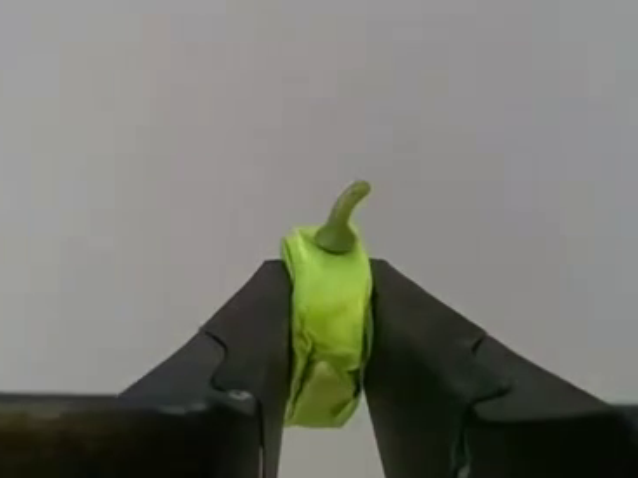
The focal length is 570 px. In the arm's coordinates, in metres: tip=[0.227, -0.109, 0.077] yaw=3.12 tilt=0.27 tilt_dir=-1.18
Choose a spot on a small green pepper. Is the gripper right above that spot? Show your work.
Small green pepper: pixel (327, 317)
Spot straight below the gripper: (311, 290)
Offset right in the picture ≈ 0.003 m
Offset up in the picture ≈ 0.002 m
Picture right, in the arm's axes = (cos(yaw), sin(yaw)) = (cos(3.12), sin(3.12)) = (-1.000, 0.022)
Picture up, in the arm's axes = (-sin(yaw), cos(yaw)) = (-0.022, -1.000)
Move = offset right · picture right + offset up · picture up = 0.003 · (-1.000, 0.022) + 0.002 · (-0.022, -1.000) = (-0.003, -0.002) m
Target = tip + move = (0.227, -0.109) + (-0.003, -0.002) = (0.224, -0.111) m
Length of the move = √((-0.003)² + (-0.002)²) = 0.004 m
Lined up (within 0.02 m)? 0.004 < 0.02, so yes
